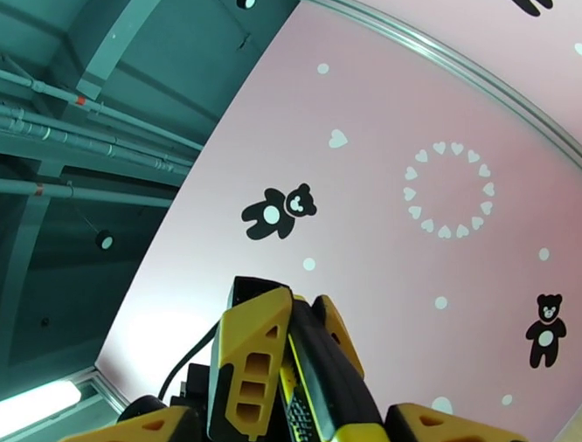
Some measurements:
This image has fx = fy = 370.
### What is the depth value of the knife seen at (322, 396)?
8.8 cm.

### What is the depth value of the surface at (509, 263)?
53.5 cm.

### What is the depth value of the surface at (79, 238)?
259.4 cm.

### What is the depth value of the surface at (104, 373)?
75.4 cm.

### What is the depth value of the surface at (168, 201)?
284.6 cm.

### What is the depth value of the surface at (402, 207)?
60.1 cm.

